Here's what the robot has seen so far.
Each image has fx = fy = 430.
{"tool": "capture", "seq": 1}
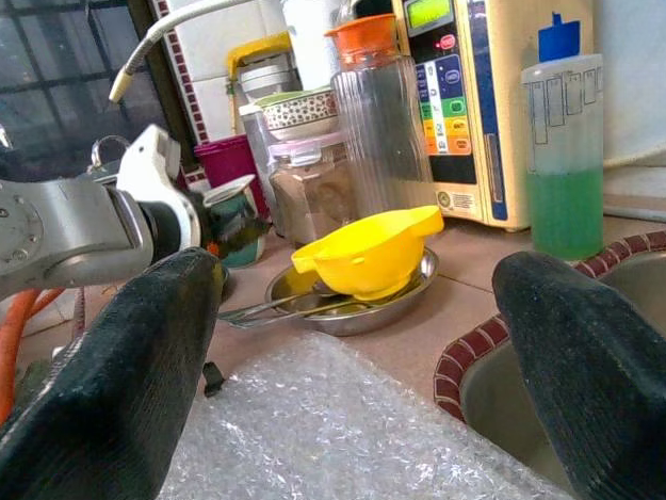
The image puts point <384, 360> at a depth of 12.0 inches.
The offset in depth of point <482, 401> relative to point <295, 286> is -4.7 inches.
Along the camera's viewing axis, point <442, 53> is 16.5 inches out.
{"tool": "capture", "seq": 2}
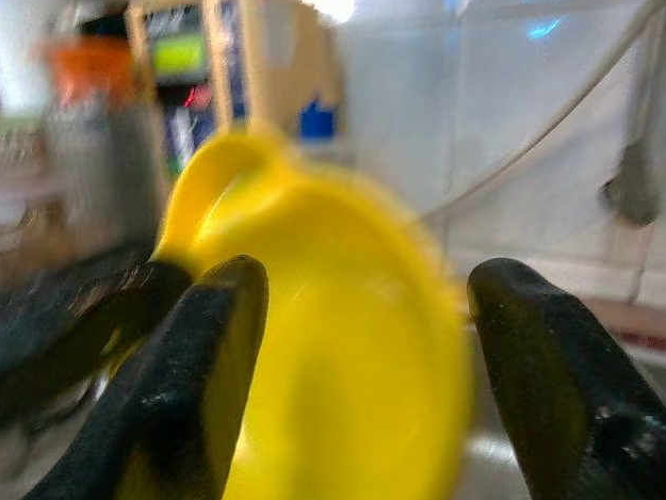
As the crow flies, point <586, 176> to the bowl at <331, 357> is 14.7 inches.
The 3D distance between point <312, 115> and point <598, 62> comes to 10.2 inches.
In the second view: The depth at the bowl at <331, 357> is 5.3 inches.
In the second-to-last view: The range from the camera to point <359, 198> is 20.2 inches.
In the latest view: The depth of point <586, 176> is 15.8 inches.
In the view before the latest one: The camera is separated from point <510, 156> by 15.6 inches.
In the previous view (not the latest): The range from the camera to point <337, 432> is 9.0 inches.
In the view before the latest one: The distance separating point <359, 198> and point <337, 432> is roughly 12.9 inches.
